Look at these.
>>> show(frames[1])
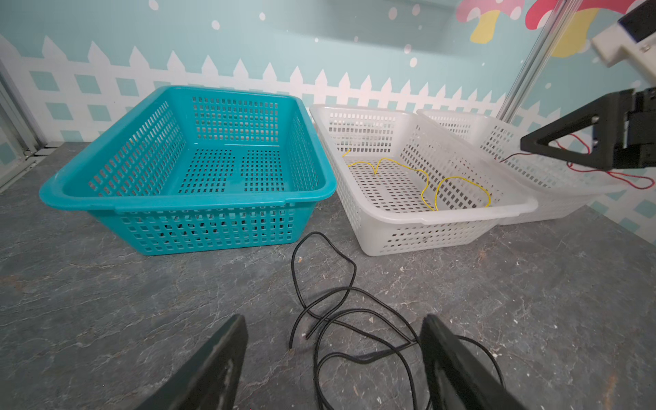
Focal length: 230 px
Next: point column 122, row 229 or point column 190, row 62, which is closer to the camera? point column 122, row 229
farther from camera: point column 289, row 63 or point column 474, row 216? I think point column 289, row 63.
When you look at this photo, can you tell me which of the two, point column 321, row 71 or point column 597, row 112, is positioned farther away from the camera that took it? Point column 321, row 71 is the more distant one.
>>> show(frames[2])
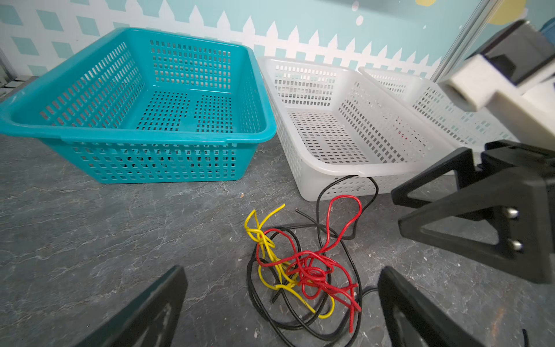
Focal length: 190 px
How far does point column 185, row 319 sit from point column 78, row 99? ~0.285 metres
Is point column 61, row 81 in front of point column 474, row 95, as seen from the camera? No.
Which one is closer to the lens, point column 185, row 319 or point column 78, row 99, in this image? Point column 185, row 319 is nearer.
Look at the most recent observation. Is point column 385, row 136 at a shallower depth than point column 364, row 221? No.
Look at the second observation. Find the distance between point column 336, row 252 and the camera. I'd estimate 0.259 metres.
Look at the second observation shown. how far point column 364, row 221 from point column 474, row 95 It's about 0.212 metres.
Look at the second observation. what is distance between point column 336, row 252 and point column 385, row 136 They're about 0.258 metres apart.
